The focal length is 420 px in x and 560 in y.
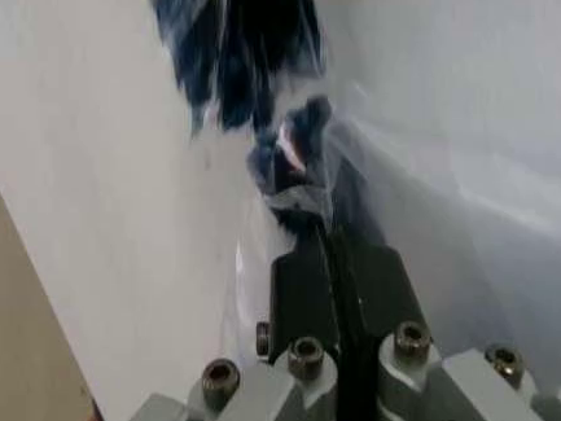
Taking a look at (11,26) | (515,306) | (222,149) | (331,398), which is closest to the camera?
(331,398)

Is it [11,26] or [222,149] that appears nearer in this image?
[222,149]

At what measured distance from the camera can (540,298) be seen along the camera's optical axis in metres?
0.105

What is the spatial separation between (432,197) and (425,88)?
0.077 feet

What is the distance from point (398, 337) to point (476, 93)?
2.22 inches

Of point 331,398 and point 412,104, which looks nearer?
point 331,398

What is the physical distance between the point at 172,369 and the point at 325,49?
1.021 ft

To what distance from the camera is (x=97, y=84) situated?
0.969 ft

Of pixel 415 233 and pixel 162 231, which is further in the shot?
pixel 162 231

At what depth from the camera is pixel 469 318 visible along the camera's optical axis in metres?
0.120

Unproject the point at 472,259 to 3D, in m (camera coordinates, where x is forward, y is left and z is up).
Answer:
(0.114, -0.053, -0.010)

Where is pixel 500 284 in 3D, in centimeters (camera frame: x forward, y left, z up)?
(11.0, -5.9, -1.5)

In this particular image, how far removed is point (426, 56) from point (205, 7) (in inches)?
2.52

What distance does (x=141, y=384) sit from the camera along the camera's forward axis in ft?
1.555

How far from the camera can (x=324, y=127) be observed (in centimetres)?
12.9

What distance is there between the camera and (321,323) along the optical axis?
97mm

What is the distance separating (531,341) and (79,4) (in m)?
0.289

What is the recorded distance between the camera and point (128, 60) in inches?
9.90

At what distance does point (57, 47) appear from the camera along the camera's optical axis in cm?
32.9

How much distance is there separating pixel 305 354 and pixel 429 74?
0.071 meters

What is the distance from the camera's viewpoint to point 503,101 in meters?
0.108

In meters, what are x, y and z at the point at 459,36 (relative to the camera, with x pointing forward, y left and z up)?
(0.112, -0.047, 0.034)

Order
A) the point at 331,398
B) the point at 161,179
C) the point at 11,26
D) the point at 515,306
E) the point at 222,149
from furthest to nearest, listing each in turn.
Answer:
the point at 11,26
the point at 161,179
the point at 222,149
the point at 515,306
the point at 331,398
